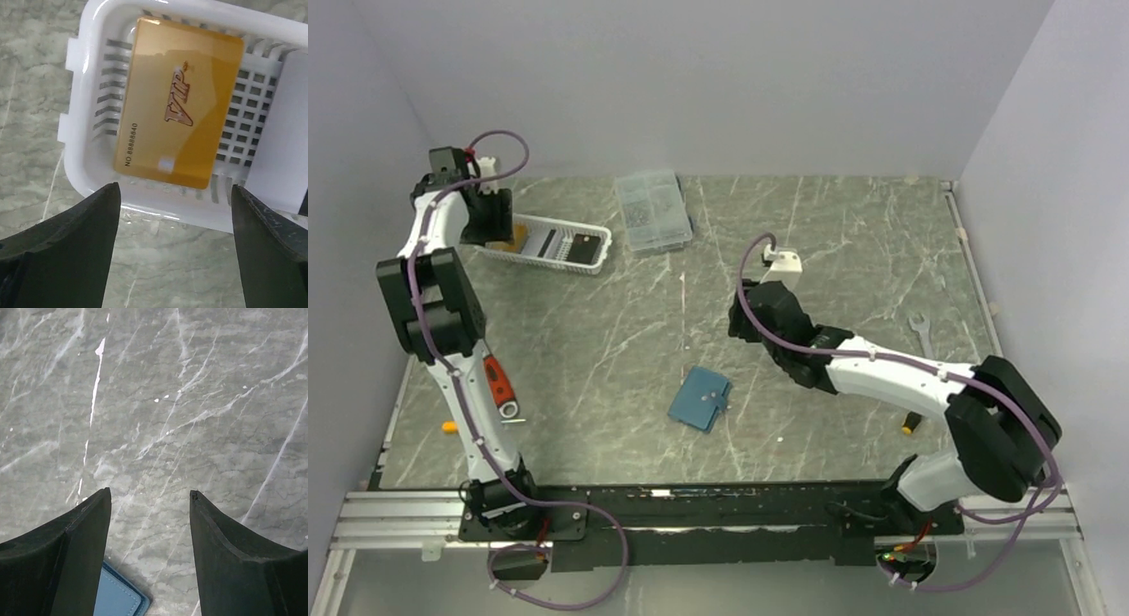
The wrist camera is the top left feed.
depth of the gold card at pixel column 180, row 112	16.8 centimeters
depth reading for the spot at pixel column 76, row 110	15.2 centimeters
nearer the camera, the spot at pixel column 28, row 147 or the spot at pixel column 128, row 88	the spot at pixel column 128, row 88
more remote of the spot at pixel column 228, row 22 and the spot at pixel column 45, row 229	the spot at pixel column 228, row 22
